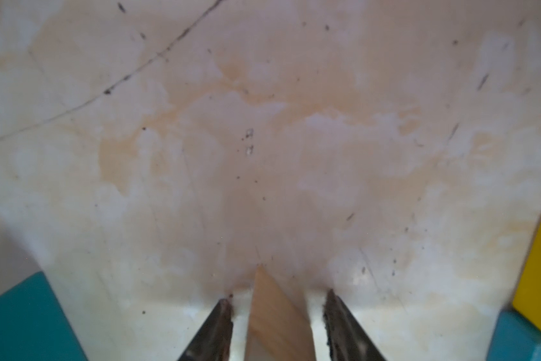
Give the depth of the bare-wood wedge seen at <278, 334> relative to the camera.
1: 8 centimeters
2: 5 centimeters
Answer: 1
